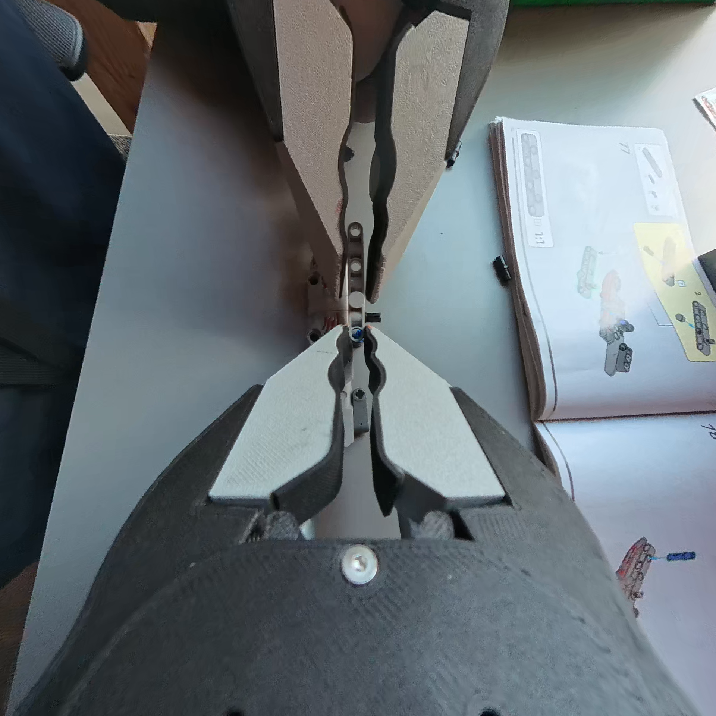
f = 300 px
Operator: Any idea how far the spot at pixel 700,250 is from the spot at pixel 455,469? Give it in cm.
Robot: 26 cm.
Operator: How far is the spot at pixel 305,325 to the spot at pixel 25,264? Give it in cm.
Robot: 16 cm.
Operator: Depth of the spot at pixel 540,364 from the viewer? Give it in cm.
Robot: 16 cm.
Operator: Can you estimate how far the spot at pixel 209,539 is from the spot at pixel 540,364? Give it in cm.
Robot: 17 cm.
